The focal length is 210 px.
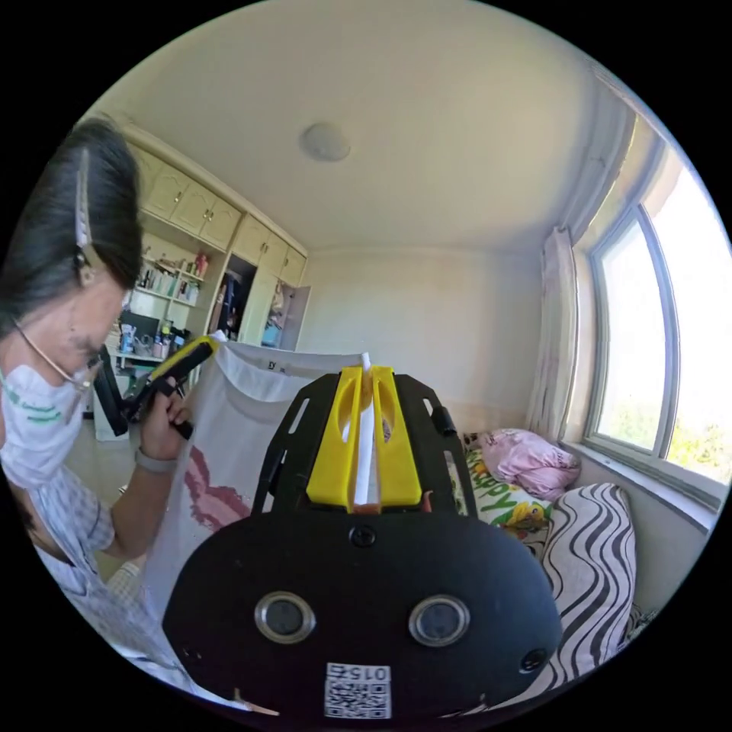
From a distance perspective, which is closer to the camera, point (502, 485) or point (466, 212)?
point (502, 485)

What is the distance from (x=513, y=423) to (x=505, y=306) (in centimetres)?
141.2

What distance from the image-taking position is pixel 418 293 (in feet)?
8.71

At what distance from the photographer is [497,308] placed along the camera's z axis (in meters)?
2.28

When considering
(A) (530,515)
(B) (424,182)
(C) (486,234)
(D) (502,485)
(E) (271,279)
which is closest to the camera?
(A) (530,515)

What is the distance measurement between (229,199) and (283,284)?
1536 mm

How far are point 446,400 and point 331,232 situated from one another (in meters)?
2.78

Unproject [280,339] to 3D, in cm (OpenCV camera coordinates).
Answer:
(-135.5, -53.6, 334.7)

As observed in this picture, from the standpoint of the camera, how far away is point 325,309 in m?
3.11

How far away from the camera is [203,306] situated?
7.122 ft

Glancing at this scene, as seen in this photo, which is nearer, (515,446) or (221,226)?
(515,446)

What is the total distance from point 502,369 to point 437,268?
1.55 m

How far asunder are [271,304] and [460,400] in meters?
2.92

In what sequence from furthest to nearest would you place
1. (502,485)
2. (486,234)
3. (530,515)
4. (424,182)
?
(486,234) > (424,182) > (502,485) > (530,515)

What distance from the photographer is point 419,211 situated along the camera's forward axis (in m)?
2.04

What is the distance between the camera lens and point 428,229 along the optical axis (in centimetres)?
231.2

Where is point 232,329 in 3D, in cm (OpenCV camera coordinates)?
(-182.3, -59.7, 266.5)

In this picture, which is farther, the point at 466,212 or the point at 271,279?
the point at 271,279

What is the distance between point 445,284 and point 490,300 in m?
0.62

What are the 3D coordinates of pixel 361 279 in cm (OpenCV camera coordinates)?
(-2.8, -135.1, 296.2)

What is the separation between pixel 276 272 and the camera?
2860mm

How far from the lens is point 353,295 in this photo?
9.763 ft

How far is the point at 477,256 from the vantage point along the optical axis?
94.52 inches
